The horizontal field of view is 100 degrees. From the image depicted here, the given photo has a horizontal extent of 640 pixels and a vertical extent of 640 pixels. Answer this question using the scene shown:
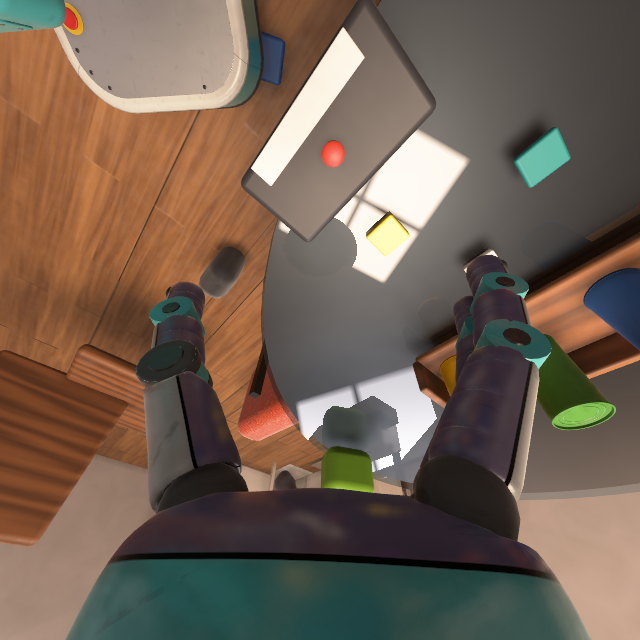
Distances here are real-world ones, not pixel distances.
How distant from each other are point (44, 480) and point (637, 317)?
1.411 m

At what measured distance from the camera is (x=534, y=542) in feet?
6.664

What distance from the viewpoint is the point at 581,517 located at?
6.313 feet

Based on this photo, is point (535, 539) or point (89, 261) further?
point (535, 539)

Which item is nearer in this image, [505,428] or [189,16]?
[505,428]

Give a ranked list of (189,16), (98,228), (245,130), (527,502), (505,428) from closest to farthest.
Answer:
(505,428) → (189,16) → (245,130) → (98,228) → (527,502)

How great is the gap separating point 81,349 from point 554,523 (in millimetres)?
3154

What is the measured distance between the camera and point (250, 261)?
4.009 ft

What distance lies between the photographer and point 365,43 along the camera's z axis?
0.684 ft

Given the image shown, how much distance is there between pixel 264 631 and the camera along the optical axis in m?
0.027

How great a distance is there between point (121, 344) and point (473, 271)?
1986 millimetres

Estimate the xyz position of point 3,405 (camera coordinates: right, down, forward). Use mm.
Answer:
(-1015, 274, 852)

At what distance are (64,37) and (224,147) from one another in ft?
1.358

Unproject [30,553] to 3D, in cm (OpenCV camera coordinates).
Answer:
(-231.1, 186.4, 212.2)

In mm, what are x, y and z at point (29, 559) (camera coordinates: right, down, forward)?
(-2299, 1895, 2104)

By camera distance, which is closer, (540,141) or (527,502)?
(540,141)

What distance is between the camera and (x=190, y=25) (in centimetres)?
57.8

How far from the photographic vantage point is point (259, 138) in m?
0.914

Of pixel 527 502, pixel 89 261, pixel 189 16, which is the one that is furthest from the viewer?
pixel 527 502

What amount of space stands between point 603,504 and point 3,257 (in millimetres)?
3900

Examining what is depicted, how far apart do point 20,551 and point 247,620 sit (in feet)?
11.847

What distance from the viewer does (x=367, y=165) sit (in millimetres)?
263

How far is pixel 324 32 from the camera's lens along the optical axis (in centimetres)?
74.7
